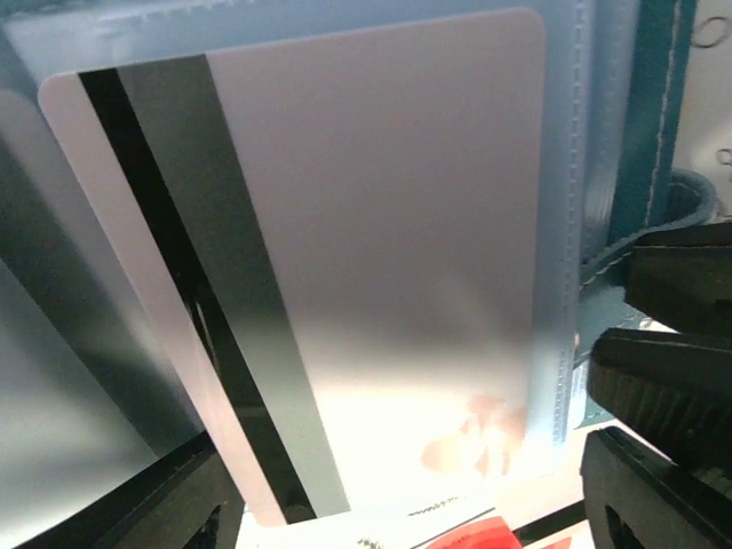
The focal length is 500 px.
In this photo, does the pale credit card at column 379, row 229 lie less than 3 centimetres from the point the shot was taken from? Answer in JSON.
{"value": false}
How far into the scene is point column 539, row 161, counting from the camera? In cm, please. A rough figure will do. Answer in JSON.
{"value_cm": 6}
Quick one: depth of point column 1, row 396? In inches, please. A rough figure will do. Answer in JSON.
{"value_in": 3}
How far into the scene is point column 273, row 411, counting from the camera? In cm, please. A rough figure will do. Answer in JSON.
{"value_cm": 8}
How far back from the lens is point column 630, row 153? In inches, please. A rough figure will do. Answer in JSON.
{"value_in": 3}
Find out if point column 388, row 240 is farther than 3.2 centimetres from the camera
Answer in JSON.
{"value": true}
